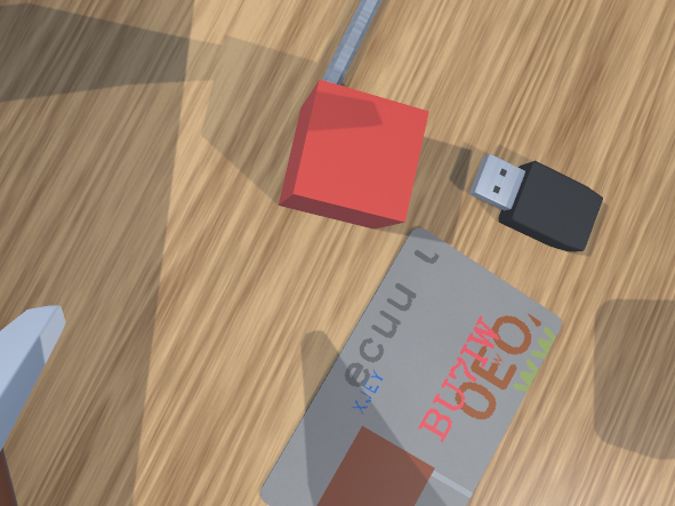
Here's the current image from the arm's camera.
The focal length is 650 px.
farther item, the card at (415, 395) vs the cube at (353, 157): card
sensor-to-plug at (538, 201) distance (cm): 18.1
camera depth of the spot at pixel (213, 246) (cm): 17.1
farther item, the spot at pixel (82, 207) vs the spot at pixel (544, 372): spot at pixel (544, 372)
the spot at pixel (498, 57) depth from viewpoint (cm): 19.0
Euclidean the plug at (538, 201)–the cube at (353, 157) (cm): 6.1
